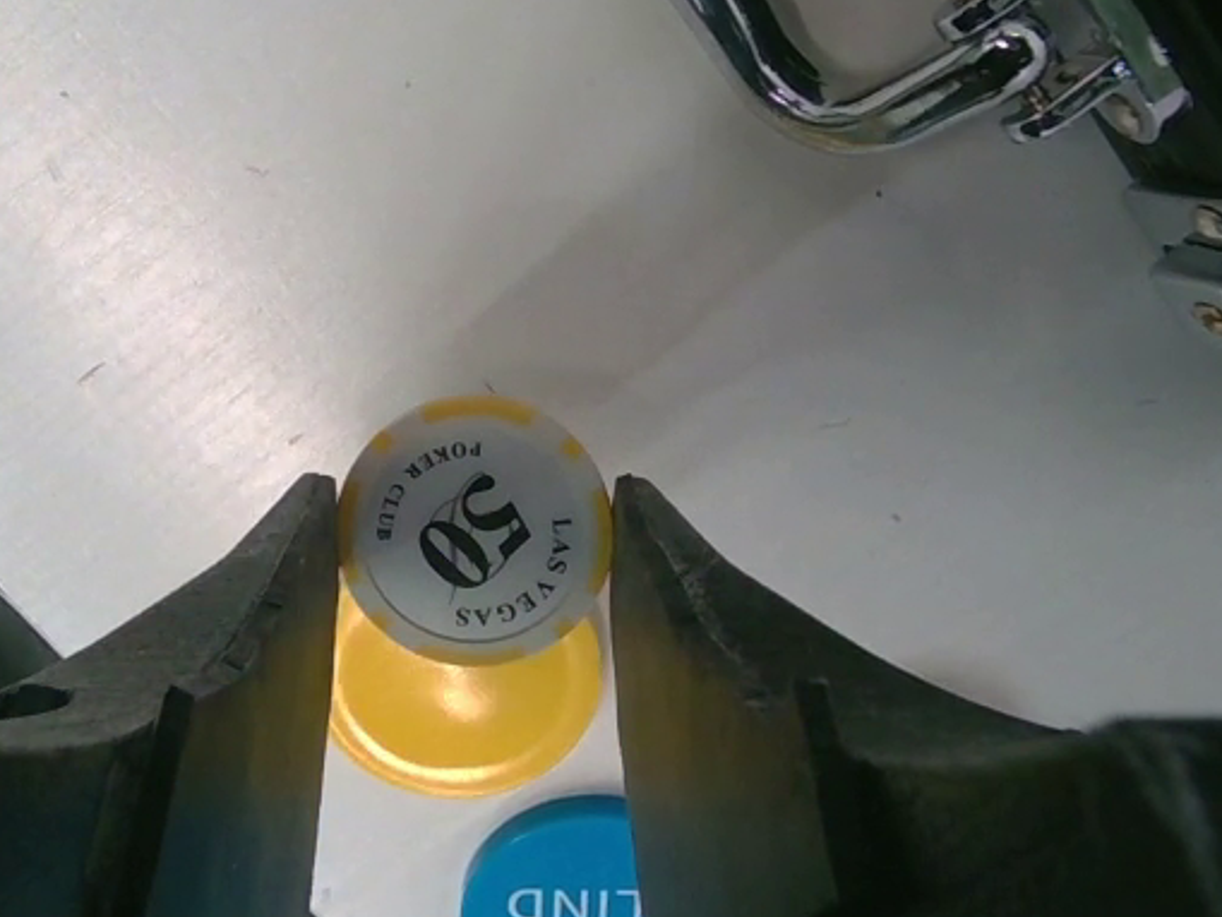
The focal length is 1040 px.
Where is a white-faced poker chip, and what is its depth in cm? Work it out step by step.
Position in the image: (471, 490)
Endpoints: (475, 397), (475, 663)
Size in pixels = 663 − 397 = 266 px
True size ≈ 3.8 cm
Depth = focal length × true size ÷ size in pixels = 1040 × 3.8 ÷ 266 = 14.9 cm
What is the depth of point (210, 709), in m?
0.069
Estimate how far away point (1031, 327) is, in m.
0.161
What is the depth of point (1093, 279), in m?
0.158
